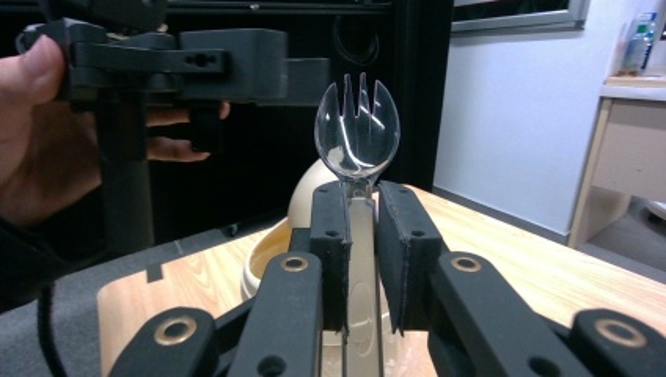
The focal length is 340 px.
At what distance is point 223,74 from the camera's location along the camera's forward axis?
0.132m

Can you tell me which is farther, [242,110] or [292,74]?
[242,110]

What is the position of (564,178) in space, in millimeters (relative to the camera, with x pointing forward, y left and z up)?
(1440, -987, 42)

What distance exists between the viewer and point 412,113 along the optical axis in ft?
5.659

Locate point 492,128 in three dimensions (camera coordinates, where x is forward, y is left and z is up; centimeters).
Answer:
(165.5, -77.9, 29.2)

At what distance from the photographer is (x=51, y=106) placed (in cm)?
18.3

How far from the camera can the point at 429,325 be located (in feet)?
0.249

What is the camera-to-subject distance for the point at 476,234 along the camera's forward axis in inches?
21.95

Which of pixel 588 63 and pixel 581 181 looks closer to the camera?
pixel 588 63

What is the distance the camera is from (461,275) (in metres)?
0.065

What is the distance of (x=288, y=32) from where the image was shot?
143.9 cm

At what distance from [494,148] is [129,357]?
1.841m

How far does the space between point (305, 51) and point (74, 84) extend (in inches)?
58.81

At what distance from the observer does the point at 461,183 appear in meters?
1.902

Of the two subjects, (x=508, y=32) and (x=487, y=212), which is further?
(x=487, y=212)

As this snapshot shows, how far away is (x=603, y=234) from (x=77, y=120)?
6.595 feet

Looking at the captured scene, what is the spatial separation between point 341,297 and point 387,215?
0.082 ft

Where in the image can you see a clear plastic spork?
(357,135)
